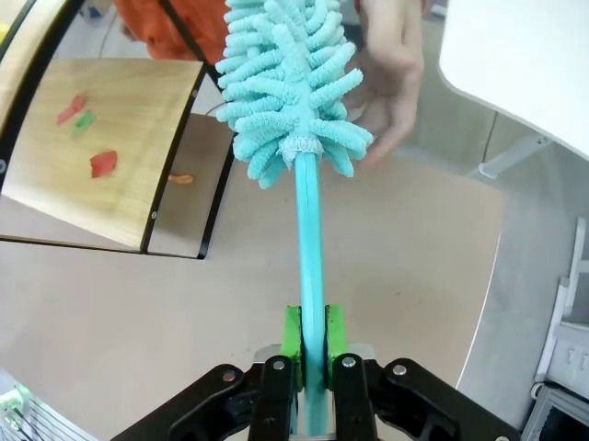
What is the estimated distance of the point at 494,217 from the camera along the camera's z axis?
0.41 m

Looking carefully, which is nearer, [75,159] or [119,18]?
[75,159]

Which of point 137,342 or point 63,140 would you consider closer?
point 63,140

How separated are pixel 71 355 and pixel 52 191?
326 mm

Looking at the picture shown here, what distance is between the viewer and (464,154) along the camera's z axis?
1.27 metres

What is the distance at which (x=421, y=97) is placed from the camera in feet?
4.33

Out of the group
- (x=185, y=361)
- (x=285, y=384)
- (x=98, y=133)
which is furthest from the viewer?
(x=185, y=361)

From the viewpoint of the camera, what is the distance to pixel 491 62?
0.43 metres

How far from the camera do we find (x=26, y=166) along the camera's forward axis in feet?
1.05

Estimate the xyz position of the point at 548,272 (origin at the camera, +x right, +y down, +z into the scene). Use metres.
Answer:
(1.171, 0.200, 1.185)

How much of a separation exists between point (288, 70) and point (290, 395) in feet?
0.40

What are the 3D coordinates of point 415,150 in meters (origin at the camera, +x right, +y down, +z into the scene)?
(0.514, -0.330, 1.298)

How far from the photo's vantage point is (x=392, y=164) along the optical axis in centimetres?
43.3

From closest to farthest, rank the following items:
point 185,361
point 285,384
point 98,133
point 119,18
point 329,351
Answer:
point 285,384 < point 329,351 < point 98,133 < point 185,361 < point 119,18

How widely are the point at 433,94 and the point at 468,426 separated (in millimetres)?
1528

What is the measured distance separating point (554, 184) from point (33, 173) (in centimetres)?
181.4

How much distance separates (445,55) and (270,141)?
18.34 inches

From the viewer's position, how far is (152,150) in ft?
0.98

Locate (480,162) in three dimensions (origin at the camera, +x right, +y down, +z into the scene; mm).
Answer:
(818, -290, 1262)

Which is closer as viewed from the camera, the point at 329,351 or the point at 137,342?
the point at 329,351

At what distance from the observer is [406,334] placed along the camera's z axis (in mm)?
409

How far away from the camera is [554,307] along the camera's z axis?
1145mm

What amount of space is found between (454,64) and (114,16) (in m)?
2.15
